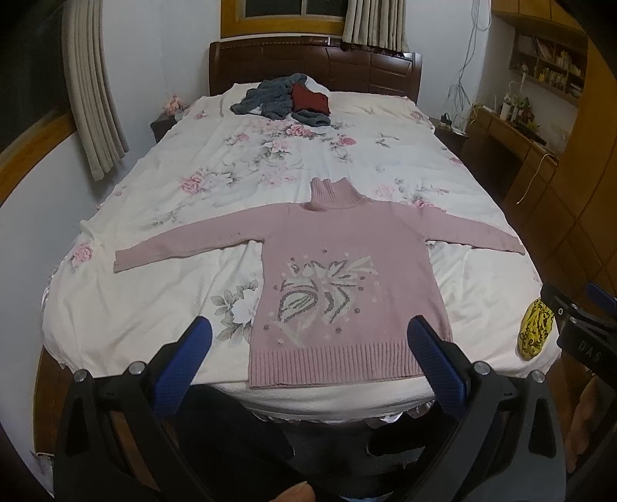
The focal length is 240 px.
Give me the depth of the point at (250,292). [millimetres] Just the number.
497
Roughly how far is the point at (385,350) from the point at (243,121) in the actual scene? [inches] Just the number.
52.0
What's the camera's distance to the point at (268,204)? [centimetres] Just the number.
72.7
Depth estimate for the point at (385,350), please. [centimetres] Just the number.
43.0
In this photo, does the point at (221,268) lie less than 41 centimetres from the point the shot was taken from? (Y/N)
N
